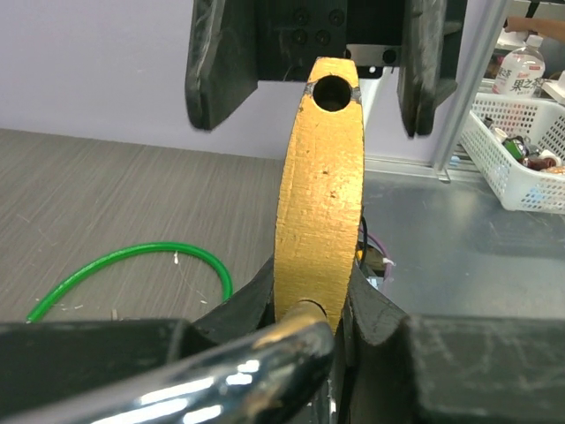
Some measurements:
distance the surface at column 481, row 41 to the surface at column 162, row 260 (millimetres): 613
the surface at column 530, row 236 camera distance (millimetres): 622
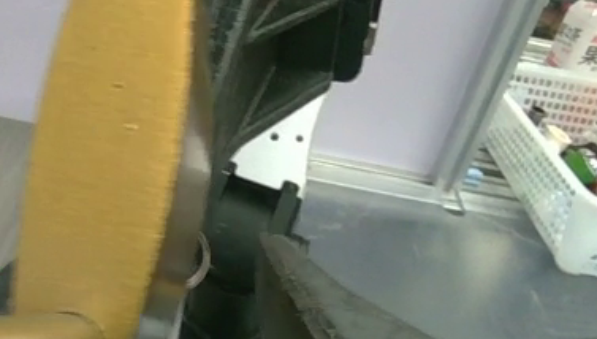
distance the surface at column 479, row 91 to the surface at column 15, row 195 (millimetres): 506
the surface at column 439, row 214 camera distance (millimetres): 805
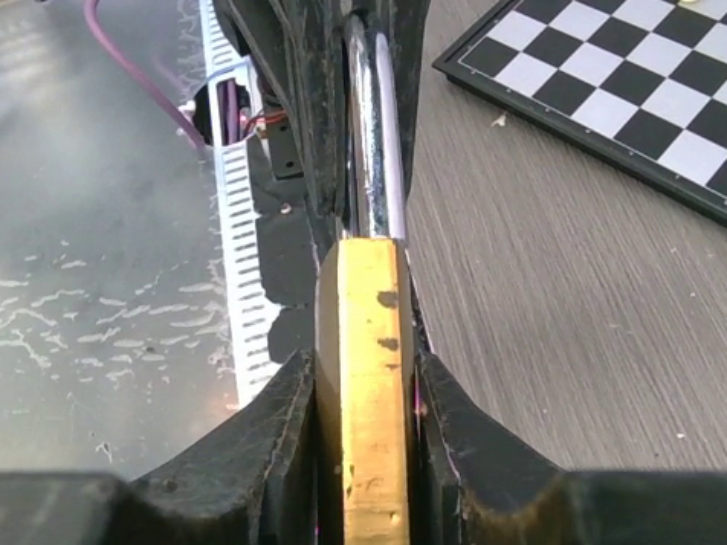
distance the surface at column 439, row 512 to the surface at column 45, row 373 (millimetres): 459
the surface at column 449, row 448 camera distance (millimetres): 88
